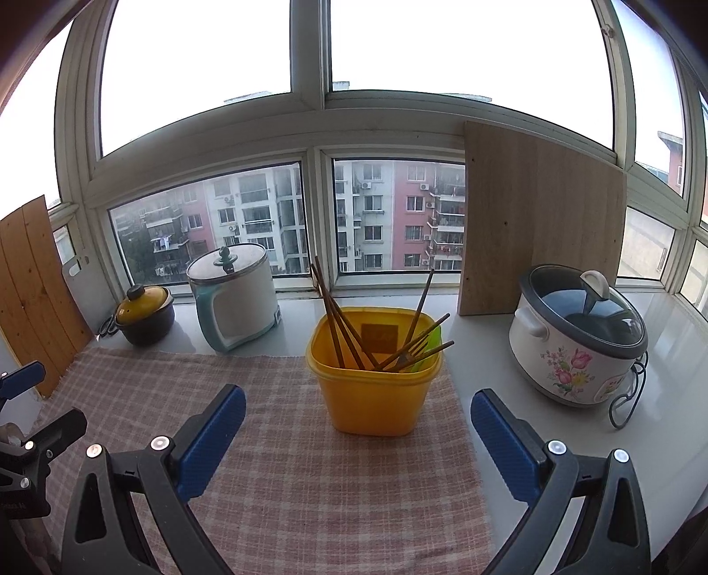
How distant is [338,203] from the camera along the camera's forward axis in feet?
1.907

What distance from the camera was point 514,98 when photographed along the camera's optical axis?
0.424 metres

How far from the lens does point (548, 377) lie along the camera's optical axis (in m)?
0.330

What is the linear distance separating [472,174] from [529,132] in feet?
0.634

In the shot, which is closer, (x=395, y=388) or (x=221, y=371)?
(x=395, y=388)

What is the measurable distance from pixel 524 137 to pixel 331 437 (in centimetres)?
65.5

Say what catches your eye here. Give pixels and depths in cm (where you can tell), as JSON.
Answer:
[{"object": "fork", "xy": [409, 354]}, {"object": "yellow bin", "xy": [374, 394], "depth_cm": 26.9}]

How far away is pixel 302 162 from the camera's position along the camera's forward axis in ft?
1.604

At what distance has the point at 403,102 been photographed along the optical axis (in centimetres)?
43.5

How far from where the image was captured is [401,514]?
0.243 metres

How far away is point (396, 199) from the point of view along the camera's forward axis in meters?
0.579

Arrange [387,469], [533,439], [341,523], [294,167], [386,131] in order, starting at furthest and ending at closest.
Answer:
[294,167] → [386,131] → [387,469] → [341,523] → [533,439]

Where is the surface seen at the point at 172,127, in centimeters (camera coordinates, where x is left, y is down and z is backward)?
(40.5, -39.9, -39.7)

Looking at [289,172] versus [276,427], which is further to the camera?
[289,172]

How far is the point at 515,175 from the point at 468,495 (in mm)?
562

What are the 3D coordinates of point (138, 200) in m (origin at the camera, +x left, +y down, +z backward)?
(0.606, -0.299, -0.531)

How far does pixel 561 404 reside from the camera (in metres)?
0.343

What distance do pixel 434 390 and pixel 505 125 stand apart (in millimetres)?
540
